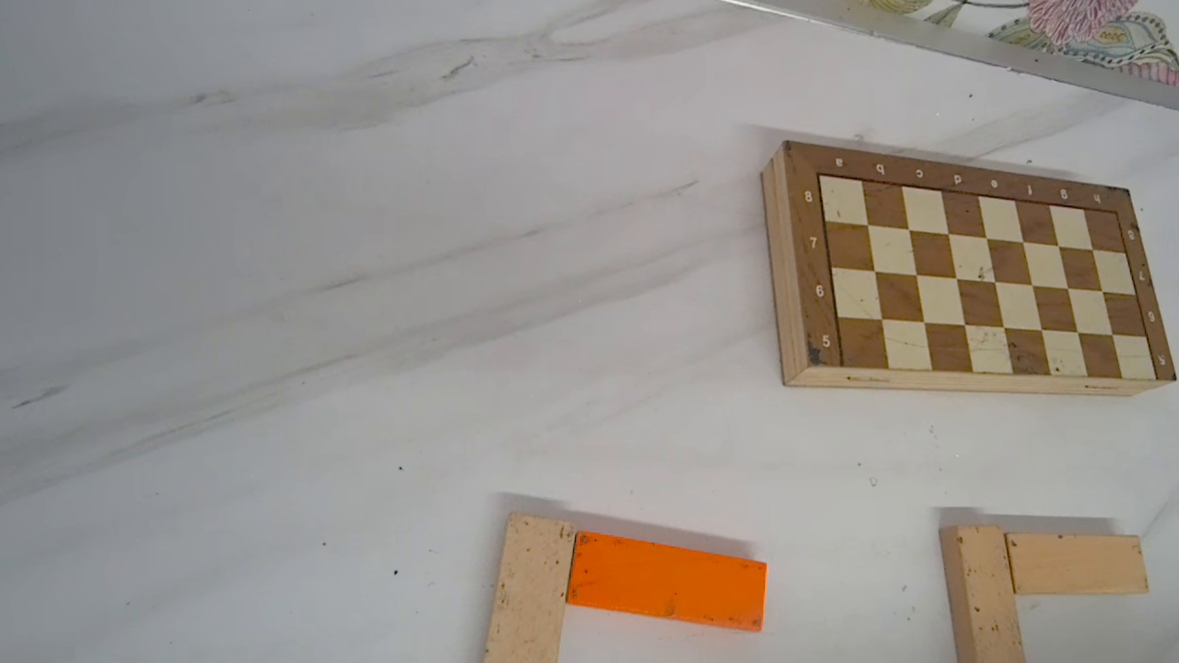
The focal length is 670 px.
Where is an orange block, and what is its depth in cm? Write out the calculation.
Position in the image: (633, 577)
Endpoints: (572, 568), (763, 596)
Size in the image = sqrt((763 - 572)^2 + (596 - 568)^2) = 193 px
Physical size ≈ 8.8 cm
Depth = focal length * physical size / size in the image = 670 * 8.8 / 193 = 30.5 cm
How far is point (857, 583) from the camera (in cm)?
33.5
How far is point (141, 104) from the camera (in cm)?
30.0
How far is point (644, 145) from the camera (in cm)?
37.1
